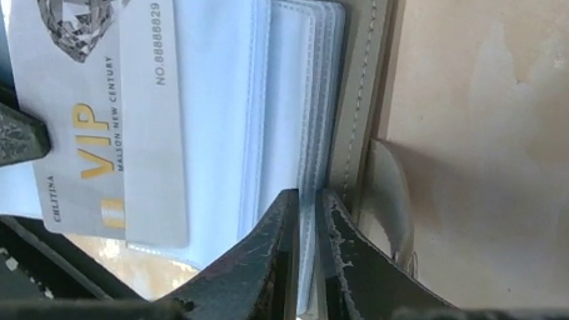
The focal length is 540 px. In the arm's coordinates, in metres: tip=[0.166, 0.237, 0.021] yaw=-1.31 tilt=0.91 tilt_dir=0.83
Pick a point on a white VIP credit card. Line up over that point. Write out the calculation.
White VIP credit card: pixel (98, 121)
Spot straight below the gripper: (329, 190)
Error right in the picture ~ -0.070 m
Error up in the picture ~ 0.018 m
Picture right, in the arm's axes = (cos(yaw), sin(yaw)) = (cos(-1.31), sin(-1.31)) = (0.258, -0.966)
Picture up, in the arm's axes = (-sin(yaw), cos(yaw)) = (0.966, 0.258)
Move = error right * picture right + error up * picture up = -0.070 * (0.258, -0.966) + 0.018 * (0.966, 0.258) = (-0.001, 0.072) m
Goal = tip + move = (0.166, 0.237) + (-0.001, 0.072) = (0.165, 0.309) m
Length of the move = sqrt((-0.001)**2 + 0.072**2) = 0.072 m
Lined up before moving (within 0.02 m)? 0.072 >= 0.02, so no
